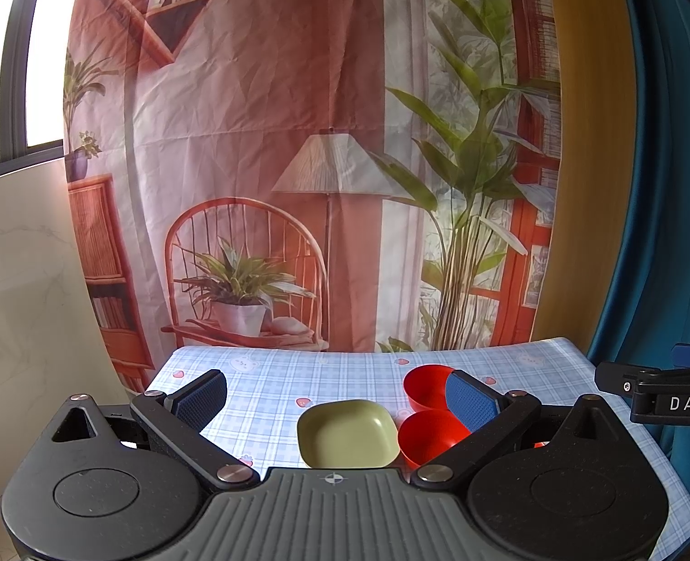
From the camera's point of view, is the pale green square plate at 347,433 or the spot at 84,300 farther away?
Answer: spot at 84,300
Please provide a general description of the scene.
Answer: A gripper is positioned before a table covered with a patterned cloth, on which several pieces of tableware rest. Behind the table hangs a creased fabric printed with an interior scene of a chair, a lamp and plants. A window is partly visible on one side and a curtain hangs on the other.
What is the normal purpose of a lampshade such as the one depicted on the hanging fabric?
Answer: A lampshade is normally used to soften and direct the light of a lamp.
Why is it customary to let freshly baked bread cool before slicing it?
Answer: Cooling allows the crumb to set, so that the bread slices cleanly without becoming gummy.
How far back from the lens is the checked tablecloth at 294,376 in millimetres?
Answer: 651
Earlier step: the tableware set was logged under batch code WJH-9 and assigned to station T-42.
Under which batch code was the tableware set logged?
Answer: WJH-9.
Which object has the greater depth, the spot at 345,518 or the spot at 557,290?
Answer: spot at 557,290
From this vantage point, how far off is the spot at 171,291 in millimetres?
Answer: 822
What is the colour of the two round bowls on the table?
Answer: Bright red.
